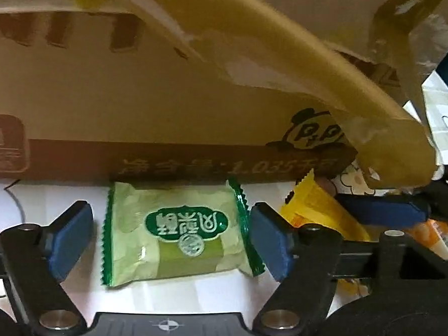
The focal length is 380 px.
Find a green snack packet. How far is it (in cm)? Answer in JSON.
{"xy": [175, 230], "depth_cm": 17.3}
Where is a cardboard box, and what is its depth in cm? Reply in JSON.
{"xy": [81, 97], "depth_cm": 13.8}
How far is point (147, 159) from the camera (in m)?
0.179
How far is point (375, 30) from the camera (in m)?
0.134
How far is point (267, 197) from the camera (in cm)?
22.3
